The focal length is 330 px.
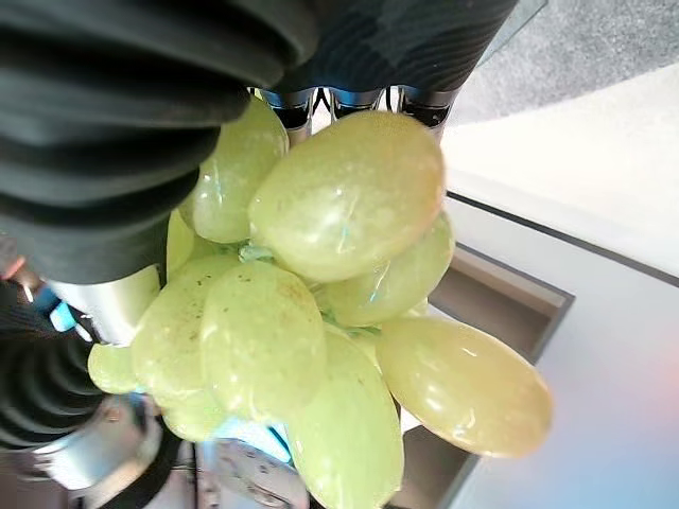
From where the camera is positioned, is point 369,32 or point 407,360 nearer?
point 369,32

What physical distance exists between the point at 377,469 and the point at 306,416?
0.070 feet

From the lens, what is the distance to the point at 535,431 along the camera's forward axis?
0.081 m

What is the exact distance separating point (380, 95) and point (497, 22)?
29mm

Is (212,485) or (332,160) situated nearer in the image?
(332,160)

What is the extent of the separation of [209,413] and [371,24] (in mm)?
108

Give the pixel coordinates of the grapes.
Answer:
(319, 308)

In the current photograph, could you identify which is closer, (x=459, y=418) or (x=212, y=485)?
(x=459, y=418)

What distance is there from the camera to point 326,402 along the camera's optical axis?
3.20 inches

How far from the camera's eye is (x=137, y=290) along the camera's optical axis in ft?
0.259

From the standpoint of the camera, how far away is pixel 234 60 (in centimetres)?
5.0

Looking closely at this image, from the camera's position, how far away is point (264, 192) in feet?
0.273

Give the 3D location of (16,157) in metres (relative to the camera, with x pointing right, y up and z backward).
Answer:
(-0.040, 0.015, -0.044)

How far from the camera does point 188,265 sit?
0.301 ft

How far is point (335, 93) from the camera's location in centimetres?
9.0

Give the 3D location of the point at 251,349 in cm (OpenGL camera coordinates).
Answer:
(-1.4, -1.5, -6.5)

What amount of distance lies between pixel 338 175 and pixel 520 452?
8.2 cm

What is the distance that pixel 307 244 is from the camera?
7.5 centimetres
